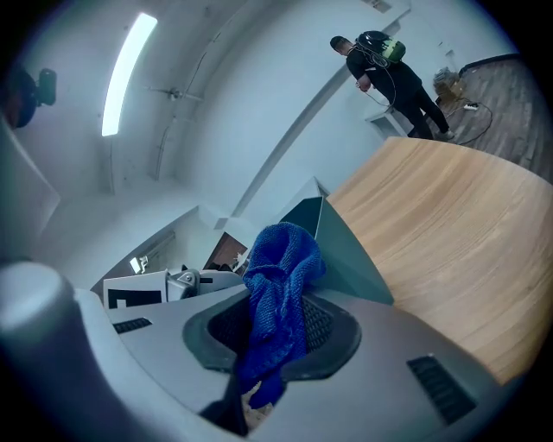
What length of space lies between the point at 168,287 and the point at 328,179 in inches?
90.93

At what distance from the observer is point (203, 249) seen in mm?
3668

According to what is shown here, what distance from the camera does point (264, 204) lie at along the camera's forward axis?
8.434ft

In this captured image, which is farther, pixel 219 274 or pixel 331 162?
pixel 331 162

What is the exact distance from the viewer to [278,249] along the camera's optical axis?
0.101 meters

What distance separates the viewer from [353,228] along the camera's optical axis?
48.5 centimetres

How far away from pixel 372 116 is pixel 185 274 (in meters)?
2.309

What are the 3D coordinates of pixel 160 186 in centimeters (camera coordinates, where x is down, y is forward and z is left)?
(-67.0, 218.5, 235.9)

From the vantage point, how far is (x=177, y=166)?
95.33 inches

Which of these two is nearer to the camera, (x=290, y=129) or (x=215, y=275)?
(x=215, y=275)

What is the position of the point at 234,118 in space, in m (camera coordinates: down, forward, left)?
(-1.650, 1.799, 0.645)

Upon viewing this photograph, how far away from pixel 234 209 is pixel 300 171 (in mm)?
1512

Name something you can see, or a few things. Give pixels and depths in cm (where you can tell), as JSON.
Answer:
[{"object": "cloth", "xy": [276, 280], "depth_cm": 8.6}, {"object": "bin", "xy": [346, 250]}]

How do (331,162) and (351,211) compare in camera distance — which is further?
(331,162)

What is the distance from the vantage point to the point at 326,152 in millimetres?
1847

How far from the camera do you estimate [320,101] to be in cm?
148.8

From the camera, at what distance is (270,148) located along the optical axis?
1950 millimetres

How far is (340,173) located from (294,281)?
2.291 m
